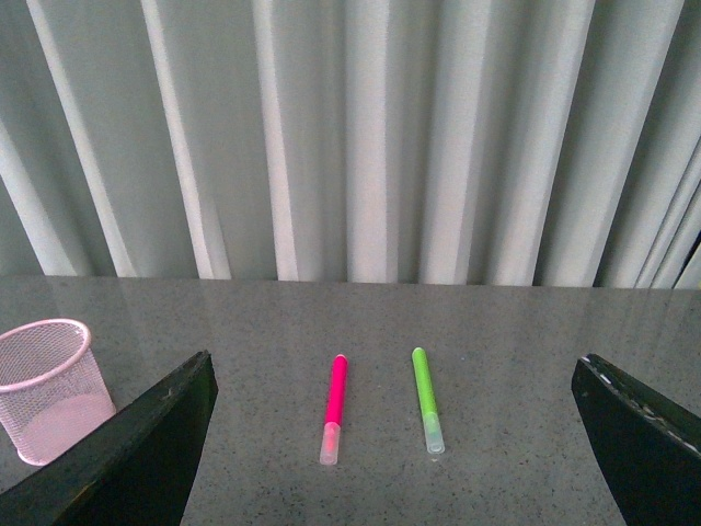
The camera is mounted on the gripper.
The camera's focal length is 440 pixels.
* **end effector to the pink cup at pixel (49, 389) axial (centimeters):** 16.8
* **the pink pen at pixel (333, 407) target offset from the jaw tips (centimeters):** left: 2.6, down: 26.1 and forward: 22.5
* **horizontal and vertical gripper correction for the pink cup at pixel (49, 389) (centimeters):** left: 24.3 and down: 18.1
